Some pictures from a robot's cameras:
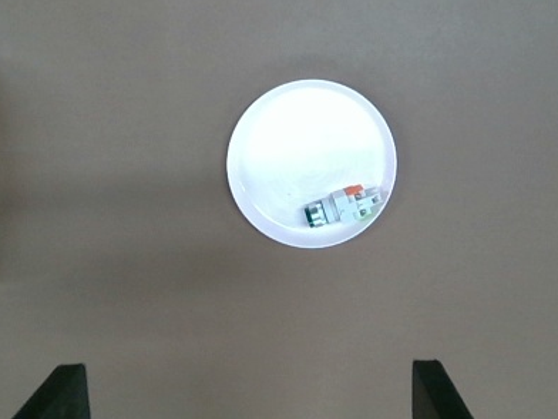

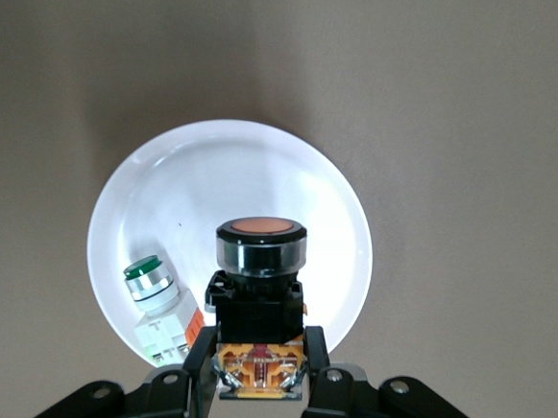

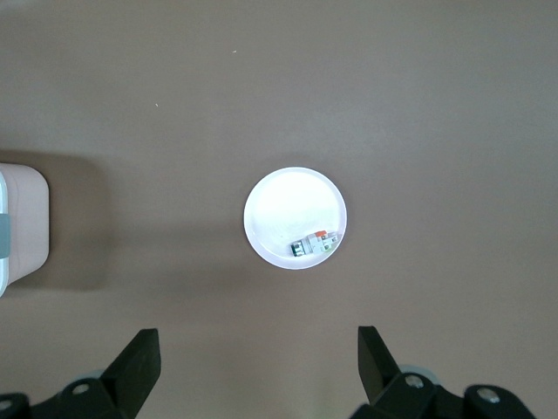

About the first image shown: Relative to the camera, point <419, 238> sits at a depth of 63.2 centimeters.
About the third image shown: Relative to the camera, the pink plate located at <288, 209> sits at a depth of 61.7 centimeters.
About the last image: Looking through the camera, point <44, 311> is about 64.7 centimeters away.
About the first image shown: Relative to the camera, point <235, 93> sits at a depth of 60.1 centimeters.
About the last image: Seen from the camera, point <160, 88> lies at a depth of 59.9 centimeters.
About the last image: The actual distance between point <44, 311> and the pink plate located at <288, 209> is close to 51.2 centimeters.
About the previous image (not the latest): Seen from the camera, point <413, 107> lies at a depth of 23.8 centimeters.
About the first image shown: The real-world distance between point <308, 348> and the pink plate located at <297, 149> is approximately 23.7 centimeters.
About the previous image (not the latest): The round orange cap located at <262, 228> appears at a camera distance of 14.5 centimeters.
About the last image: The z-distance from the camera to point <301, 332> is 64.9 centimeters.
